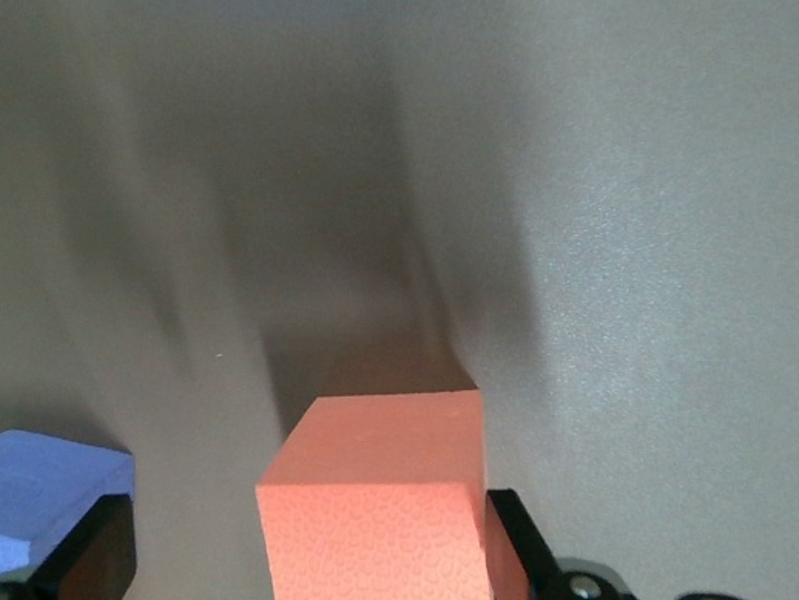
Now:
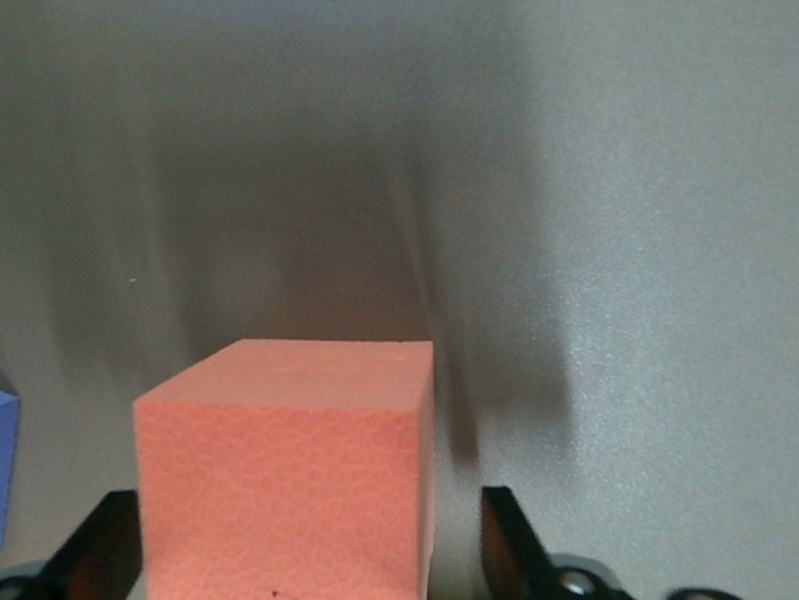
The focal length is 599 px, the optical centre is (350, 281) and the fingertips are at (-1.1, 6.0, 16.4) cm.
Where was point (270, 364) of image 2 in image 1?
[350, 432]
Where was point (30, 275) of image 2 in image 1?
[130, 354]
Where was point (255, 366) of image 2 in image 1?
[338, 433]
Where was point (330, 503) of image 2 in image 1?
[417, 553]
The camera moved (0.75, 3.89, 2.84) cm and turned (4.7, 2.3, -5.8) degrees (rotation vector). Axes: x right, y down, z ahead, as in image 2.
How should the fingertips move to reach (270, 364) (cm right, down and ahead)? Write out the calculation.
In image 1: (350, 432)
Lens distortion: small
Corrected for the turn = (350, 432) rotated by (-4.7, -2.3, 5.8) degrees = (307, 484)
Parallax in y = 484 - 364 = 120 px
Pixels from centre = 484 - 281 = 203 px
Depth = (focal length * move down - pixels from centre * move ahead) / parallax = (599 * 3.89 - 203 * 2.84) / 120 = (2330.11 - 576.52) / 120 = 1753.59 / 120 = 14.6 cm
Right of the camera = (x - centre x) * depth / focal length = (270 - 350) * 14.6 / 599 = -1.9 cm
Down from the camera = (y - centre y) * depth / focal length = (364 - 281) * 14.6 / 599 = 2.0 cm
Offset = (right, down, depth) - fingertips = (-1.9, 2.0, 14.6) - (-1.1, 6.0, 16.4) = (-0.8, -4.0, -1.8) cm
Would closing now pinch that exact spot? no
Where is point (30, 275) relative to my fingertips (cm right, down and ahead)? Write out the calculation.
In image 1: (130, 354)
Lens distortion: small
Corrected for the turn = (130, 354) rotated by (-4.7, -2.3, 5.8) degrees = (90, 381)
Parallax in y = 381 - 275 = 106 px
Pixels from centre = 381 - 281 = 100 px
Depth = (focal length * move down - pixels from centre * move ahead) / parallax = (599 * 3.89 - 100 * 2.84) / 106 = (2330.11 - 284) / 106 = 2046.11 / 106 = 19.3 cm
Right of the camera = (x - centre x) * depth / focal length = (30 - 350) * 19.3 / 599 = -10.3 cm
Down from the camera = (y - centre y) * depth / focal length = (275 - 281) * 19.3 / 599 = -0.2 cm
Offset = (right, down, depth) - fingertips = (-10.3, -0.2, 19.3) - (-1.1, 6.0, 16.4) = (-9.2, -6.2, 2.9) cm
Would closing now pinch that exact spot? no
